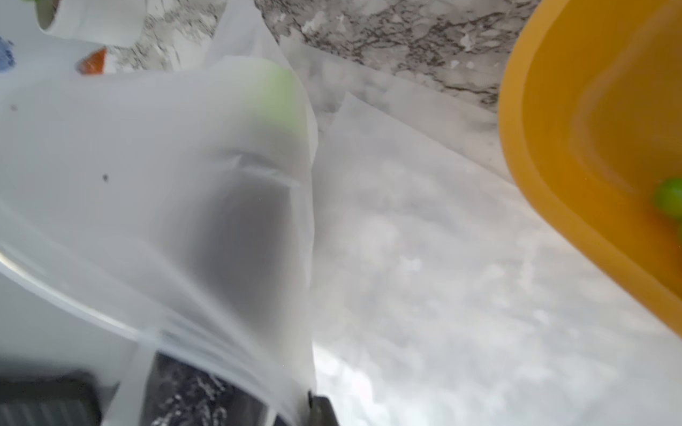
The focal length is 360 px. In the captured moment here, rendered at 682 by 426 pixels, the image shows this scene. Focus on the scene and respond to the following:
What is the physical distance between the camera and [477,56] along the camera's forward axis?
21.3 centimetres

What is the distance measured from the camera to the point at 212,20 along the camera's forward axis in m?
0.328

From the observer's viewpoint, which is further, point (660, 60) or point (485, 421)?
point (485, 421)

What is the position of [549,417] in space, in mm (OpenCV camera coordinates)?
(104, 97, 197)

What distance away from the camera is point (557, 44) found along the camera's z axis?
14.4cm

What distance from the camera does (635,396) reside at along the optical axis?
18.1 centimetres

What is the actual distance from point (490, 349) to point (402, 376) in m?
0.057

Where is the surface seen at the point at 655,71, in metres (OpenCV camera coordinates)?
(0.135, -0.058, 0.177)

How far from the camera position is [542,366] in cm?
19.8

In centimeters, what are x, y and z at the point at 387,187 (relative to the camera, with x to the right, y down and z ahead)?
(2.8, -1.6, 24.0)

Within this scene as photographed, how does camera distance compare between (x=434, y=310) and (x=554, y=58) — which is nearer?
(x=554, y=58)

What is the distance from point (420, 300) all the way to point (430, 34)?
150 mm

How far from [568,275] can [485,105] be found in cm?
9.2

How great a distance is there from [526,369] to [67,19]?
0.463 meters

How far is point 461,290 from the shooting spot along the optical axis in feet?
0.715

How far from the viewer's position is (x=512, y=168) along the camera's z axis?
142 mm

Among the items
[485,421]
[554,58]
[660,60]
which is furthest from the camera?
[485,421]

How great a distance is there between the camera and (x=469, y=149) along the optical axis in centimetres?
21.6

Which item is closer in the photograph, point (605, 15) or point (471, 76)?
point (605, 15)

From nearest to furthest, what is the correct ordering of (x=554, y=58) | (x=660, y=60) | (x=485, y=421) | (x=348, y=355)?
(x=554, y=58) → (x=660, y=60) → (x=485, y=421) → (x=348, y=355)

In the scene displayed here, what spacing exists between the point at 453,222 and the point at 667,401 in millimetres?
114

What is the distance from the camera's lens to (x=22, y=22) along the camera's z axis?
408 millimetres

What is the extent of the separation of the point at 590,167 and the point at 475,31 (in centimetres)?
9.0
